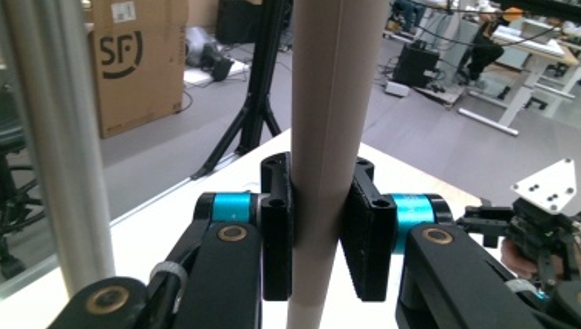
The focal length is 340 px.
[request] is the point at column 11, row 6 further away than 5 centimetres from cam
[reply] Yep.
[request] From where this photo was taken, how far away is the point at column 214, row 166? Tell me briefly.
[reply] 160 centimetres or so.
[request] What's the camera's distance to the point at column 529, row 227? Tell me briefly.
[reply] Roughly 42 centimetres from the viewpoint.
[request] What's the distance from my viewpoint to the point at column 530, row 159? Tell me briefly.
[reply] It's 258 centimetres away.
